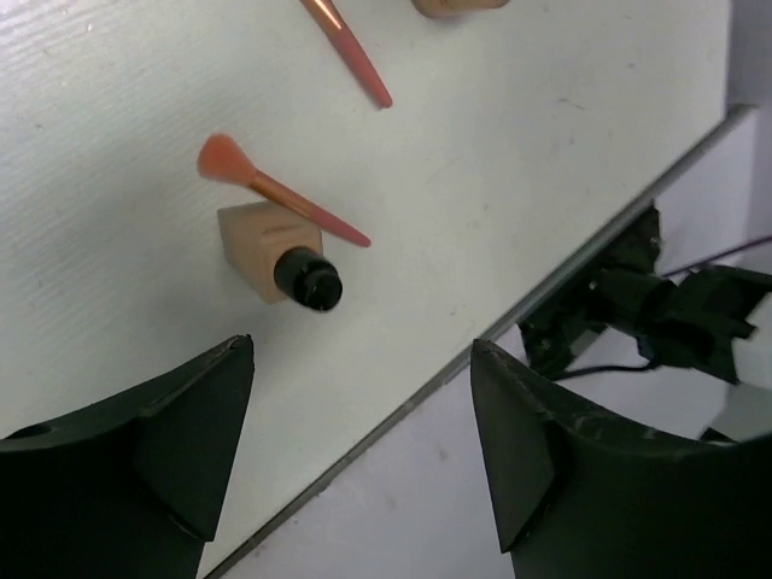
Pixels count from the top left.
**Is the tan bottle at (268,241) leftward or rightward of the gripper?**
left

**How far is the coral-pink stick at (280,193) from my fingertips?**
14cm

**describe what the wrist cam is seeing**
The camera looks down at a white tabletop with a tan, black-topped bottle and a coral-pink makeup brush resting against it. Another pink handle and part of a second tan object show at the top edge. Two dark gripper fingers are in the foreground, and some black hardware with a cable is blurry past the table edge on the right.

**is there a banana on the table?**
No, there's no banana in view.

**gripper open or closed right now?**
Open, jaws wide apart

